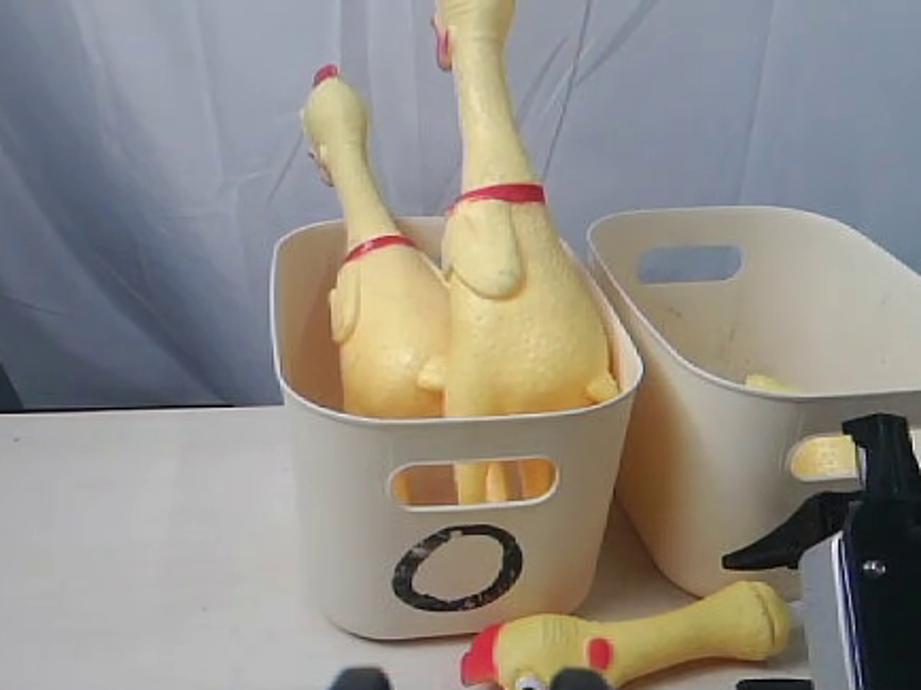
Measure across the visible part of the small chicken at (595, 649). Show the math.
True size ≈ 16.7 cm
Opposite edges: (464, 681), (783, 605)
Size in the image = sqrt((783 - 464)^2 + (681 - 605)^2) = 328 px
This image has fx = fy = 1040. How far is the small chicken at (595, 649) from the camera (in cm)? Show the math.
Depth = focal length * true size / size in the image = 1040 * 16.7 / 328 = 53.0 cm
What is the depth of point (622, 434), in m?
0.504
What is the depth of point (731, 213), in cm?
70.9
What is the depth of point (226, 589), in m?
0.578
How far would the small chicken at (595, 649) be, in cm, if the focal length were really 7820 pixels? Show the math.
Depth = focal length * true size / size in the image = 7820 * 16.7 / 328 = 398.2 cm
